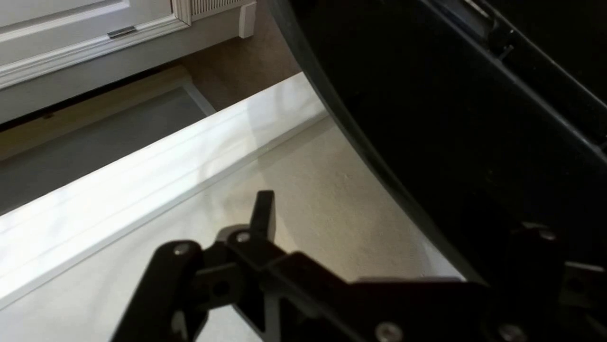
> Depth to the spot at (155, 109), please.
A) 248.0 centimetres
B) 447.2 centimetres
A)
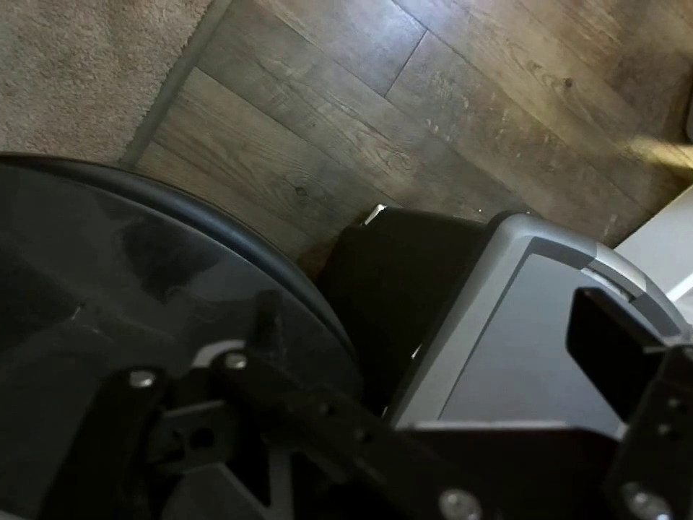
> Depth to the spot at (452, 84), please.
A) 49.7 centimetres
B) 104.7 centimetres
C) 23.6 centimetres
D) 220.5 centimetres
B)
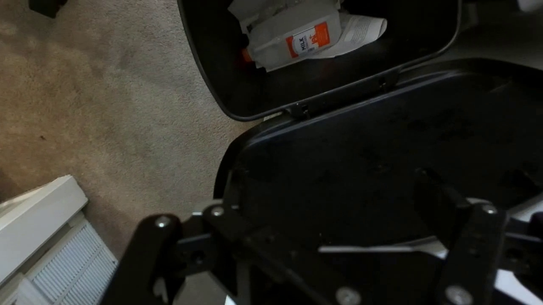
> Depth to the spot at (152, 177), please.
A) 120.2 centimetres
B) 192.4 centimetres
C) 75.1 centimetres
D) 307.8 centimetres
A)
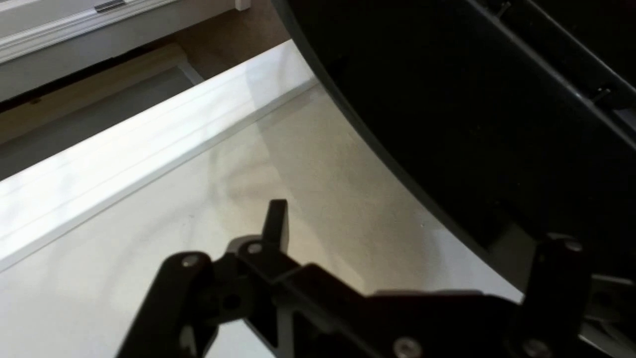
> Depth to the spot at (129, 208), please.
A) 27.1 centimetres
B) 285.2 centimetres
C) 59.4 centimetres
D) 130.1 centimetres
A)
